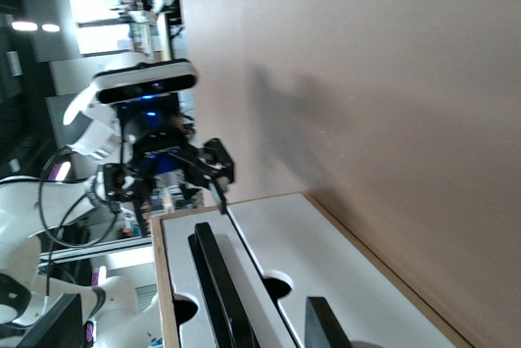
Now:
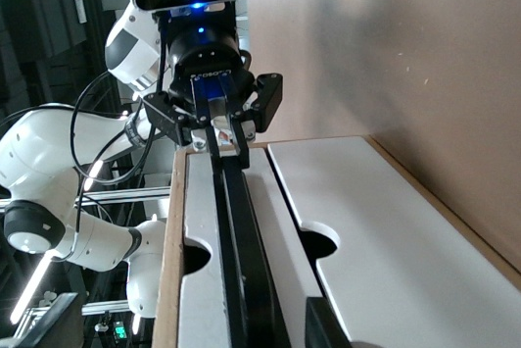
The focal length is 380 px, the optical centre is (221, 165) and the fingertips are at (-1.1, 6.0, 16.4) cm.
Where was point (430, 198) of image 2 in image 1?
[355, 242]
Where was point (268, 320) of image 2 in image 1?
out of view
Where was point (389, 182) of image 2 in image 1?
[325, 232]
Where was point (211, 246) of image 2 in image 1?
[196, 298]
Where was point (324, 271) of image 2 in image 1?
[285, 308]
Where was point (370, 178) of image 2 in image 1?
[311, 230]
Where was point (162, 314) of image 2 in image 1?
out of view
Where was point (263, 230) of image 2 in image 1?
[235, 280]
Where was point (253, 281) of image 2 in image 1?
[237, 321]
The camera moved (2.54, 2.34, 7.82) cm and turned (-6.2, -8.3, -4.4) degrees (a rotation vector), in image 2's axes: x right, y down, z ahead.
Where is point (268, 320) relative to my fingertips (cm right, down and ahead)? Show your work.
Same point in image 1: out of view, so can't triangulate
Depth ≈ 16.9 cm
Right of the camera = (x - centre x) × depth / focal length = (268 - 221) × 16.9 / 380 = 2.1 cm
Down from the camera = (y - centre y) × depth / focal length = (320 - 165) × 16.9 / 380 = 6.9 cm
From the fingertips = (right, down, depth) - fingertips = (2.1, 6.9, 16.9) - (-1.1, 6.0, 16.4) = (3.2, 0.9, 0.5) cm
Between the fingers? maybe
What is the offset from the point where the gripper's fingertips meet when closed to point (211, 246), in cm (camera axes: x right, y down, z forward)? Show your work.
Same point in image 1: (196, 298)
Lens distortion: small
Without the rotation = (196, 298) rotated by (6.2, 8.3, 4.4) degrees = (243, 253)
Shift in x = 243 - 211 = 32 px
Pixels from centre = 243 - 221 = 22 px
Depth = (focal length × move right - pixels from centre × move ahead) / shift = (380 × 2.54 - 22 × 7.82) / 32 = (965.2 - 172.04) / 32 = 793.16 / 32 = 24.8 cm
Right of the camera = (x - centre x) × depth / focal length = (211 - 221) × 24.8 / 380 = -0.7 cm
Down from the camera = (y - centre y) × depth / focal length = (246 - 165) × 24.8 / 380 = 5.3 cm
From the fingertips = (right, down, depth) - fingertips = (-0.7, 5.3, 24.8) - (-1.1, 6.0, 16.4) = (0.4, -0.7, 8.4) cm
Between the fingers? no
